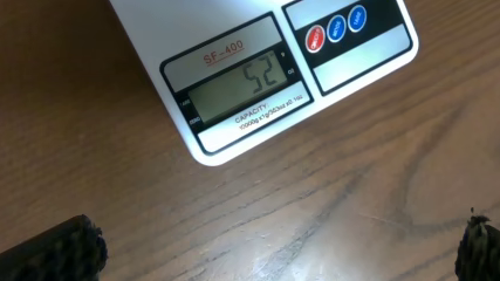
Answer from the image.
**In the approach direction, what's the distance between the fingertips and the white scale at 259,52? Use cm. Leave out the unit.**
12.9

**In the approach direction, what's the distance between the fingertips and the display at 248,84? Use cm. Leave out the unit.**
12.1

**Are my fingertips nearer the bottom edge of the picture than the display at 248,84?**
yes

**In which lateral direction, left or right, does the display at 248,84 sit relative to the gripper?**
left

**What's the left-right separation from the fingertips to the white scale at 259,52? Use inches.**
left by 0.6

